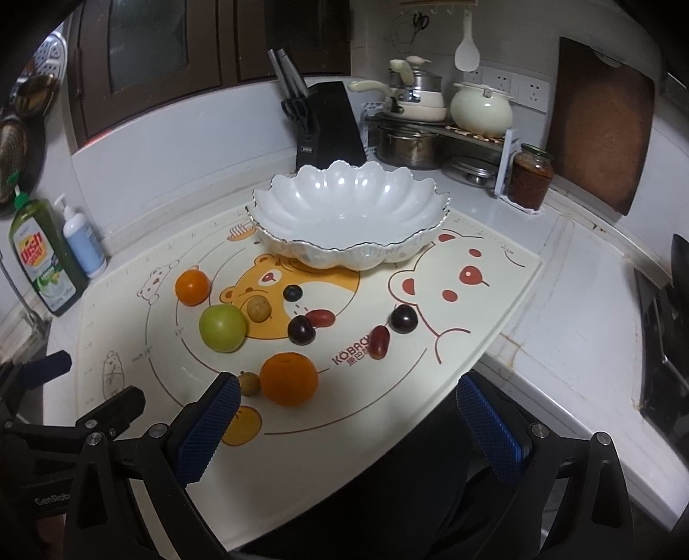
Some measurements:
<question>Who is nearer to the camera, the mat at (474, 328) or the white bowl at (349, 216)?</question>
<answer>mat</answer>
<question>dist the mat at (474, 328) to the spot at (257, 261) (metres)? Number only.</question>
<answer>0.290</answer>
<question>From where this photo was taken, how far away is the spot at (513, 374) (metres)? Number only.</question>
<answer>0.225</answer>
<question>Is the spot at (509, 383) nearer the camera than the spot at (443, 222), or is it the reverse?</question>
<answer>spot at (509, 383)</answer>
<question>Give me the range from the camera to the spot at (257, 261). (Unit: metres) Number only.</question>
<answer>0.354</answer>
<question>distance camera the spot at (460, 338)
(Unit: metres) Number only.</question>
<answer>0.255</answer>
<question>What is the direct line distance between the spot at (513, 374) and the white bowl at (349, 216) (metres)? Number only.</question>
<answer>0.338</answer>
